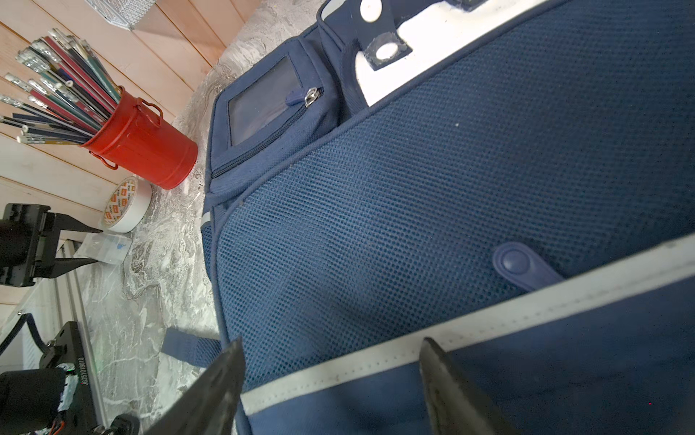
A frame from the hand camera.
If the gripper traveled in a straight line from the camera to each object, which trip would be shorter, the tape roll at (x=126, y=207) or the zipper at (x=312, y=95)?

The zipper.

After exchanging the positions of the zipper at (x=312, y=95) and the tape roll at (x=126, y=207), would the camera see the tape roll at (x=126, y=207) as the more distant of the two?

No.

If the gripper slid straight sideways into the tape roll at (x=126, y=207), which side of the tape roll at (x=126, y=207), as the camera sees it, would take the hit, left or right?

Right.

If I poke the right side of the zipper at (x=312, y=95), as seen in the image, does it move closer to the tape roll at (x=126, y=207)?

Yes.

